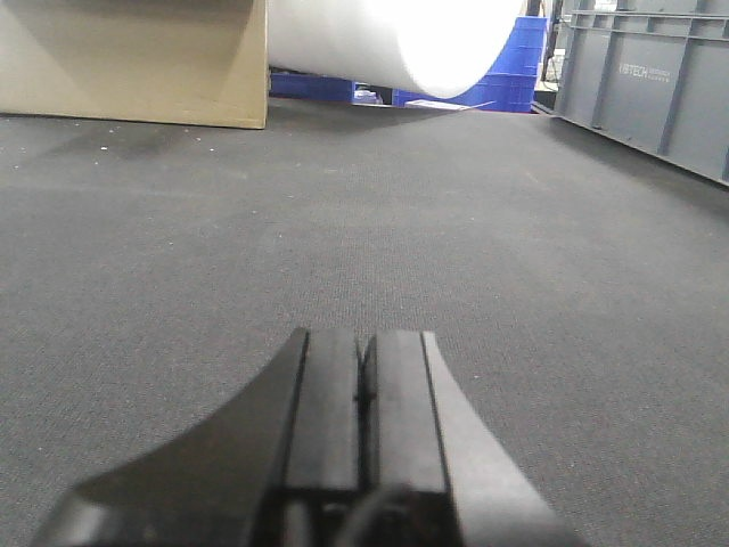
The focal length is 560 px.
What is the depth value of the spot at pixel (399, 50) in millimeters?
That's 1010 millimeters.
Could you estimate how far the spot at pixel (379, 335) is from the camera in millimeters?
Roughly 106 millimeters from the viewpoint.
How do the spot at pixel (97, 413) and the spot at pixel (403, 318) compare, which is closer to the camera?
That would be the spot at pixel (97, 413).
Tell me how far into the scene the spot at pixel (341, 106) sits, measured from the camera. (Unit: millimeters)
Looks like 1235 millimeters.
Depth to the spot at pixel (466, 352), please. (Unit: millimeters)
I'd say 375 millimeters.
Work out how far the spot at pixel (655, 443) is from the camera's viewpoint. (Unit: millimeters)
Its depth is about 307 millimeters.
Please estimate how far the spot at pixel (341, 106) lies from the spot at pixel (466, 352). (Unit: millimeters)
That's roughly 945 millimeters.
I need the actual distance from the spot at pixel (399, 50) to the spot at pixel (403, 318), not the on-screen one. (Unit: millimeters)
723 millimeters
